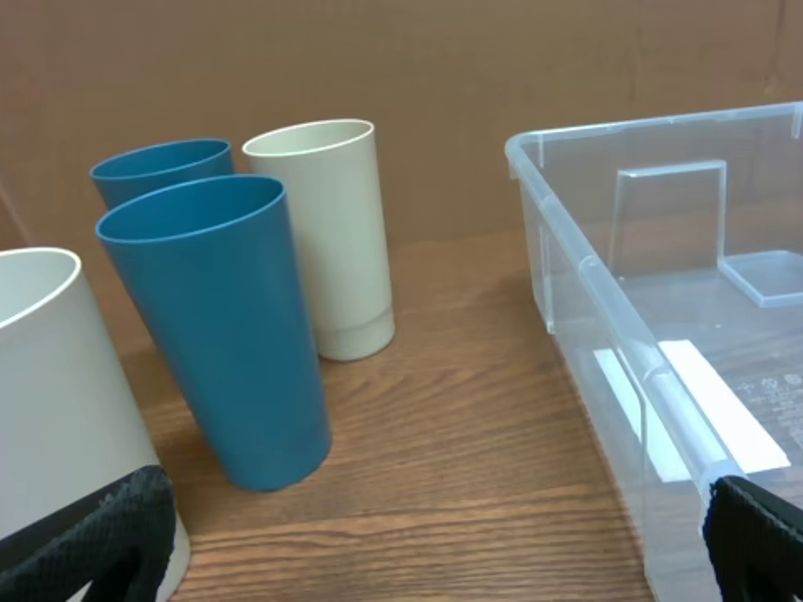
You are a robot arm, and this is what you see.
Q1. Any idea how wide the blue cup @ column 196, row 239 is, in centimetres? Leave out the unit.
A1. 7.4

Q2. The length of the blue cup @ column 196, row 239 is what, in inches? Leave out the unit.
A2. 7.1

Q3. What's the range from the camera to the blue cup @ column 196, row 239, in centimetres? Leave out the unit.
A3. 23.1

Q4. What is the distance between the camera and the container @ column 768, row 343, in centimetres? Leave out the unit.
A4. 38.2

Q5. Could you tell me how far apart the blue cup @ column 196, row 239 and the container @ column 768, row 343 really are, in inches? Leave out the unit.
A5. 14.6

